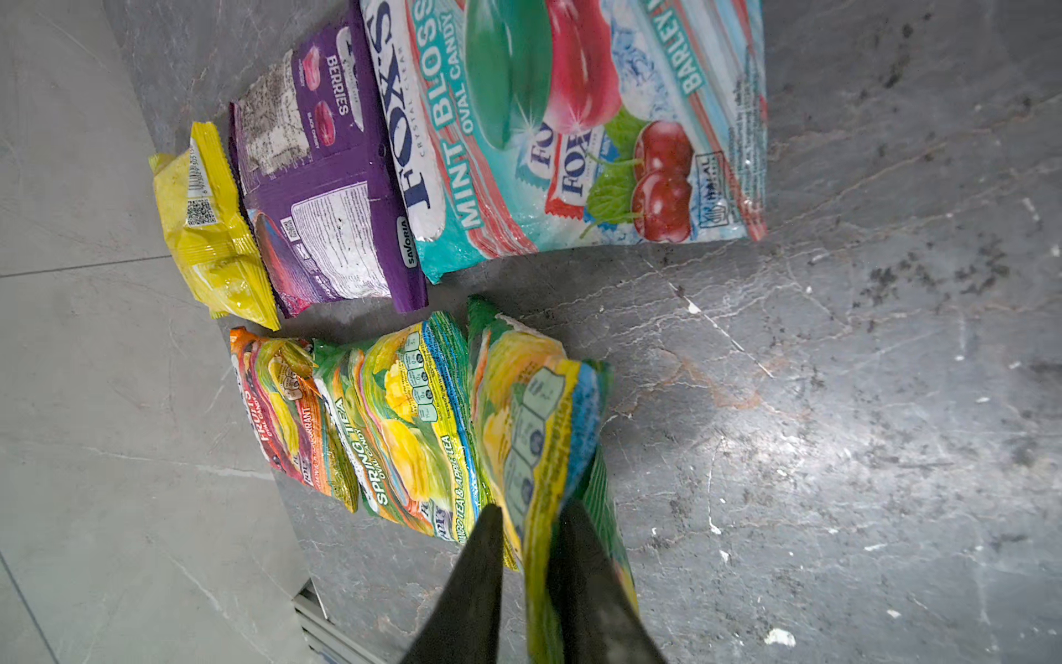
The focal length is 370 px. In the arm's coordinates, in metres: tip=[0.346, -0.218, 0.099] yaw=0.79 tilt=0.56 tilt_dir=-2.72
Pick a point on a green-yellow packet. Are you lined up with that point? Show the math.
Green-yellow packet: pixel (540, 424)
Where the gripper would land: (625, 387)
Gap right in the image ≈ -0.001 m
Gap up in the image ≈ 0.025 m, ignoring height (the point only appears below the landing spot because of the viewpoint)
Image right, in the arm's axes = (cos(yaw), sin(yaw)) = (cos(0.79), sin(0.79)) = (0.704, 0.710)
Image up, in the arm's axes = (-sin(yaw), cos(yaw)) = (-0.710, 0.704)
Move = gap right × image right + gap up × image up = -0.001 × (0.704, 0.710) + 0.025 × (-0.710, 0.704) = (-0.018, 0.017) m
New position = tip + move = (0.346, -0.218) + (-0.018, 0.017) = (0.328, -0.201) m
Length of the move = √((-0.018)² + 0.017²) = 0.025 m
Lined up (within 0.02 m)? 0.025 ≥ 0.02, so no
